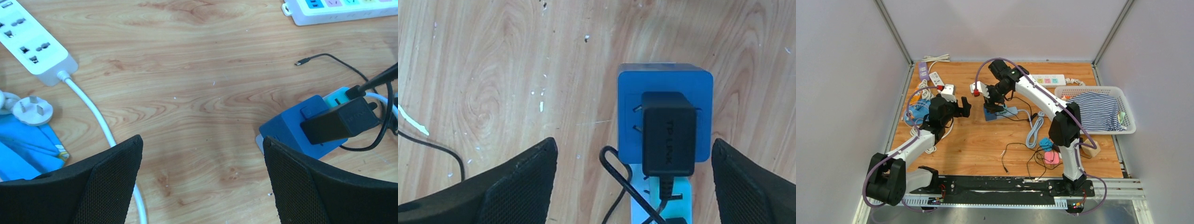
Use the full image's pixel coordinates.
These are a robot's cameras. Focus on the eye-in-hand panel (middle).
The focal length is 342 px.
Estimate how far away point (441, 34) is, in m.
0.271
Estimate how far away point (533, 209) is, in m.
0.119
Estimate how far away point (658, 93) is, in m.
0.201
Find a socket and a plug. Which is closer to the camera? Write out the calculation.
Socket: at (663, 81), depth ≈ 20.7 cm
Plug: at (669, 136), depth ≈ 16.4 cm
Depths: 16.4 < 20.7
Closer to the camera: plug
